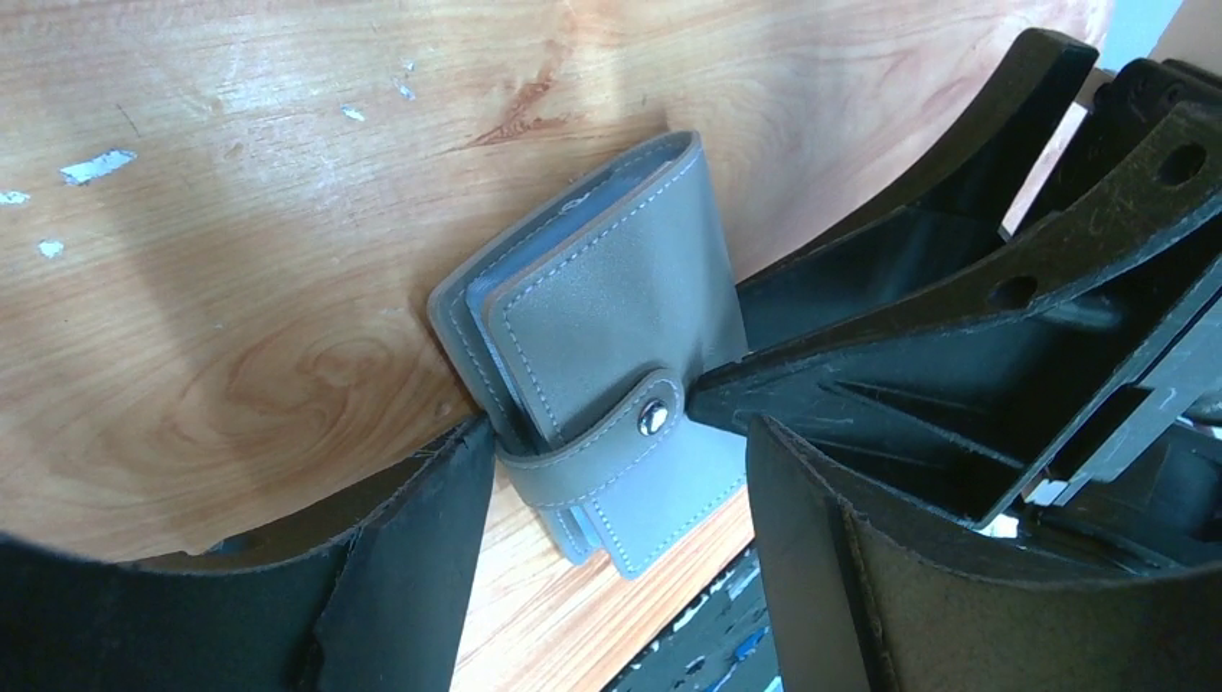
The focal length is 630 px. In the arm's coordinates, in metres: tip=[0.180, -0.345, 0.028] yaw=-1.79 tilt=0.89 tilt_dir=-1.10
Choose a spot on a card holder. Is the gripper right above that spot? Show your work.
Card holder: pixel (620, 303)
Where the gripper would land: (615, 425)
Offset right in the image: about 0.004 m
Offset up in the image: about 0.029 m
Image right, in the arm's axes = (cos(yaw), sin(yaw)) = (cos(-1.79), sin(-1.79)) = (-0.217, -0.976)
Image up, in the arm's axes = (-sin(yaw), cos(yaw)) = (0.976, -0.217)
Move = offset right * image right + offset up * image up = 0.004 * (-0.217, -0.976) + 0.029 * (0.976, -0.217) = (0.027, -0.010) m
Goal = tip + move = (0.180, -0.345) + (0.027, -0.010) = (0.207, -0.355) m
Length of the move = sqrt(0.027^2 + (-0.010)^2) = 0.029 m
Lined up (within 0.02 m)? 0.029 >= 0.02, so no
